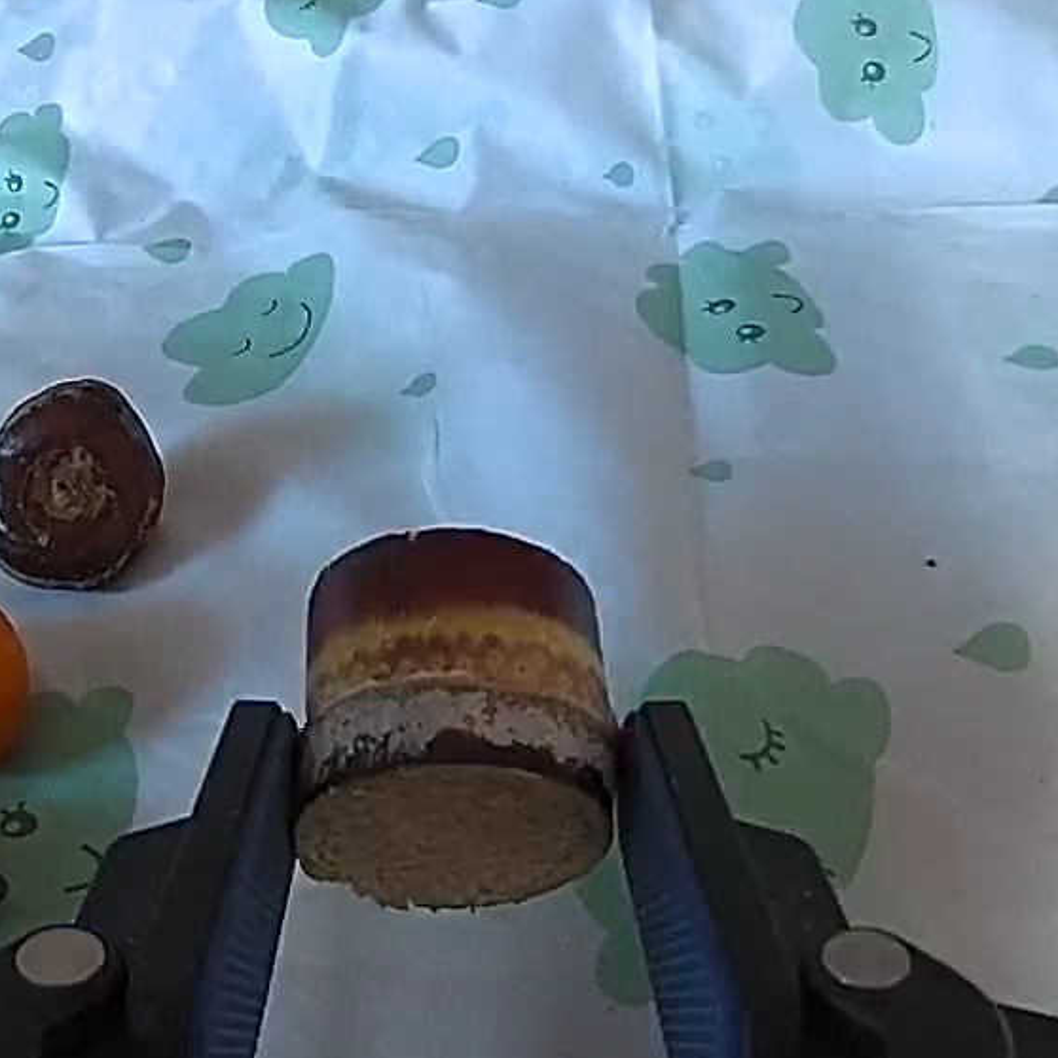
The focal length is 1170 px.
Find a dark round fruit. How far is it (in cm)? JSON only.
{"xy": [72, 469], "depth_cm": 22.3}
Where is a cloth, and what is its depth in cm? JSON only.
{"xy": [988, 493], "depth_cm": 21.5}
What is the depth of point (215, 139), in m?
0.37
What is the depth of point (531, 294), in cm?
28.3
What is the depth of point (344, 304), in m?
0.30
